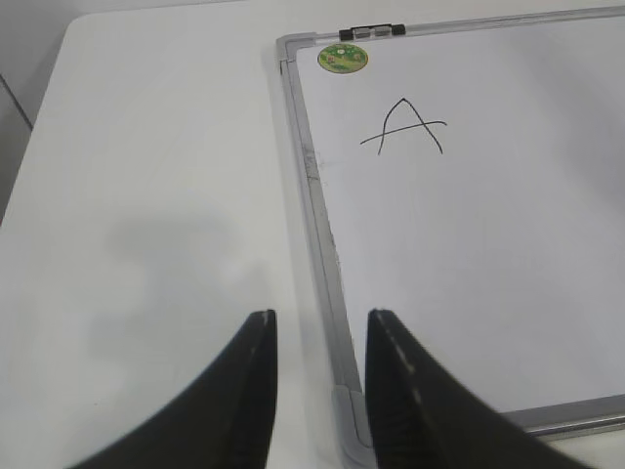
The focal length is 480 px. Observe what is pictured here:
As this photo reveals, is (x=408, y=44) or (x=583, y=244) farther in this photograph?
(x=408, y=44)

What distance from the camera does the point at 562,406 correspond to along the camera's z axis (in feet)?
1.01

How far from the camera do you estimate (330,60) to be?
0.54 meters

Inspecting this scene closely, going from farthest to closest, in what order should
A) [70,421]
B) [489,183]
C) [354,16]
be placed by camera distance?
[354,16], [489,183], [70,421]

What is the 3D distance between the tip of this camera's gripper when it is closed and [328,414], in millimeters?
212

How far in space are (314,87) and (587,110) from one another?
27.7cm

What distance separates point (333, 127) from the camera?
475 millimetres

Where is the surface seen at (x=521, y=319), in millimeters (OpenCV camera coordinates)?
(151, 73, 348)

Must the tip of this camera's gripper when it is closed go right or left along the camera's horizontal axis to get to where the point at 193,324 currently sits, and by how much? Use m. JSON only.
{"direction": "left", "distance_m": 0.089}

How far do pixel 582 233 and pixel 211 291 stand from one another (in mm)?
302

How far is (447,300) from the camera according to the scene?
0.36 m

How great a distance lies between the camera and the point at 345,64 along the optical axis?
537mm

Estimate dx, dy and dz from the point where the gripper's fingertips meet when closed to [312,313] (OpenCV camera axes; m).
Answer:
(-0.003, 0.035, 0.235)

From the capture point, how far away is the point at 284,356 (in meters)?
0.33

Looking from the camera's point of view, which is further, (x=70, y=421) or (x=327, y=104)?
(x=327, y=104)

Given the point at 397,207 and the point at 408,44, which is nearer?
the point at 397,207

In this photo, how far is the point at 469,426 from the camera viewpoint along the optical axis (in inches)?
2.80

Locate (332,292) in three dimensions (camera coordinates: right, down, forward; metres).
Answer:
(0.015, 0.056, 0.361)

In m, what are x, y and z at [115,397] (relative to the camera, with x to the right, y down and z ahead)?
(-0.129, 0.117, 0.318)

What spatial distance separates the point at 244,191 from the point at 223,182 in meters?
0.02

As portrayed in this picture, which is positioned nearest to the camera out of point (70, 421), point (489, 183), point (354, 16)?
point (70, 421)

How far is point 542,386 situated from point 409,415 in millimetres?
289

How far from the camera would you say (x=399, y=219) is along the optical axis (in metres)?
0.41

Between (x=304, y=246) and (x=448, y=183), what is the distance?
144 millimetres

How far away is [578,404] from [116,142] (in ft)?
1.43

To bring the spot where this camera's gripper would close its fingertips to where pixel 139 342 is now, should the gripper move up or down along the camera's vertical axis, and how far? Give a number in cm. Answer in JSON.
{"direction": "down", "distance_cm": 5.2}

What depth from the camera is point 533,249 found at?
1.266ft
